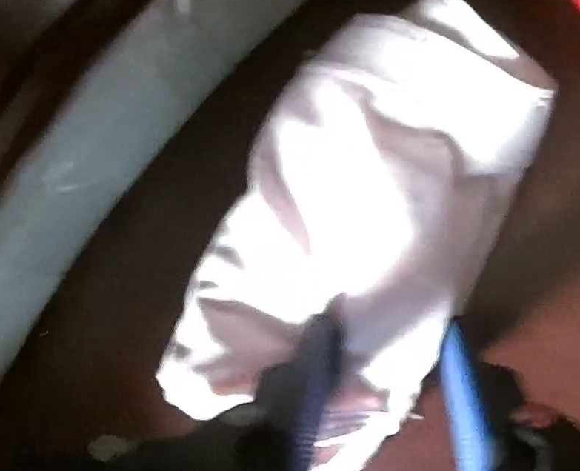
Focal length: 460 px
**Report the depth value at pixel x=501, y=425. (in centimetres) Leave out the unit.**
7.4

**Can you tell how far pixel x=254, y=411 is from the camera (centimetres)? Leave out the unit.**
8.8

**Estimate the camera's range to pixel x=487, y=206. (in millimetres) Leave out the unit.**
116

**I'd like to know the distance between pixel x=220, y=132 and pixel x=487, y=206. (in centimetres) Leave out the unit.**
10.0

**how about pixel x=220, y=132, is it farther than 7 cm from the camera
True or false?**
True

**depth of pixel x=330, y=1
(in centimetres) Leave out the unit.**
16.9

